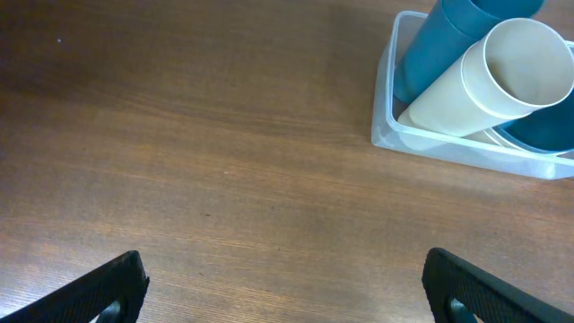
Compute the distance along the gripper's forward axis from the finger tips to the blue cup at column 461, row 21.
approx. 26.4 cm
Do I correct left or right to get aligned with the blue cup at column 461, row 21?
right
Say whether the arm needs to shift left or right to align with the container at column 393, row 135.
right
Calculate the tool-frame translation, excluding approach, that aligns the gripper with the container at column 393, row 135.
14.0 cm to the right and 6.7 cm down
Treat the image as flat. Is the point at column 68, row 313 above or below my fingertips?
below
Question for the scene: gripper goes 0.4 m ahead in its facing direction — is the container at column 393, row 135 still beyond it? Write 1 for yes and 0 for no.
0
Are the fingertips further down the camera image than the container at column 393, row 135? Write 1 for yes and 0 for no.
1
